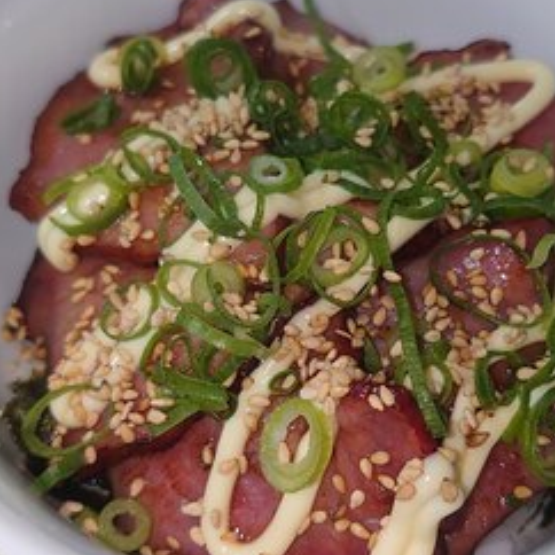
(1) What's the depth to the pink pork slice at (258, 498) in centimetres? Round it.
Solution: around 26 cm
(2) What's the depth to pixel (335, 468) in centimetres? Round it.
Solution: around 26 cm
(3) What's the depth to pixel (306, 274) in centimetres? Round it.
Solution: around 27 cm
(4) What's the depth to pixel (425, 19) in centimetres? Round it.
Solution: around 33 cm
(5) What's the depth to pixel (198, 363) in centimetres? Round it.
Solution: around 27 cm
